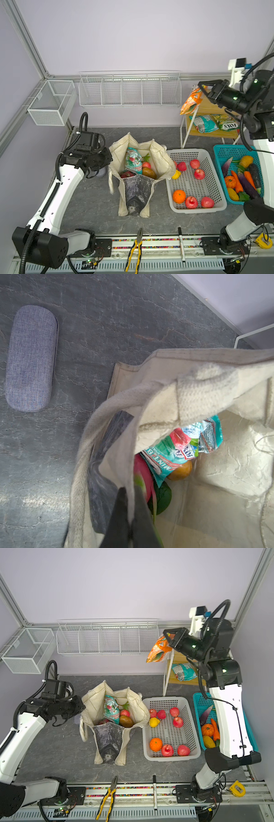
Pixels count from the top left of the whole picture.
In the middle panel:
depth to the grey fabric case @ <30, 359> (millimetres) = 238
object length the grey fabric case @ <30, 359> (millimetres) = 159
